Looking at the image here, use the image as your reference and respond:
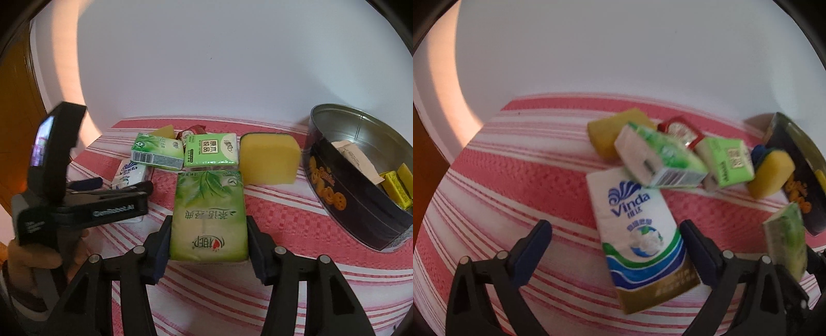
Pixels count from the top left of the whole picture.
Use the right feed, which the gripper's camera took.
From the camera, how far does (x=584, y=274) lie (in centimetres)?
9.8

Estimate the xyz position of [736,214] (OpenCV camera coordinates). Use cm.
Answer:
(11.4, 3.5, 11.9)

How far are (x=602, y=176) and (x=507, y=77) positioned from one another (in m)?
0.371

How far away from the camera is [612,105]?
241 mm

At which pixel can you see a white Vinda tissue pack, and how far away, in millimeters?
(638, 232), 94 millimeters

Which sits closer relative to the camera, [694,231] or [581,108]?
[694,231]

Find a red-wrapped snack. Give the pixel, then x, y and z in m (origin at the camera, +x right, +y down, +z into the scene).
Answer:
[681,132], at (0.065, -0.048, 0.150)

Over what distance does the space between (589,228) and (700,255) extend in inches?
3.32

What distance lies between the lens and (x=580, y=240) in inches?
4.49

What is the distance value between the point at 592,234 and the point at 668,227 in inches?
2.28

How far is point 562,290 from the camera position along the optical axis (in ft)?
0.297

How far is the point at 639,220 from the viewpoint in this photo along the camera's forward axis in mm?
98

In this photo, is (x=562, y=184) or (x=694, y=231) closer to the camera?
(x=694, y=231)

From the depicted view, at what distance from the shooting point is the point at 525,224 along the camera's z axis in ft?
0.398

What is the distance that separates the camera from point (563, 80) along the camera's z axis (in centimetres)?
25.9

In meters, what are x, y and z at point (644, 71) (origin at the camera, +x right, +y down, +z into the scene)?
(0.044, -0.188, 0.228)

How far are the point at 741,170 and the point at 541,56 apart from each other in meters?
0.374

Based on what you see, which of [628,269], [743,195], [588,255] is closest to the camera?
[628,269]

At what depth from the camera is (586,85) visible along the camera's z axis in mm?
268
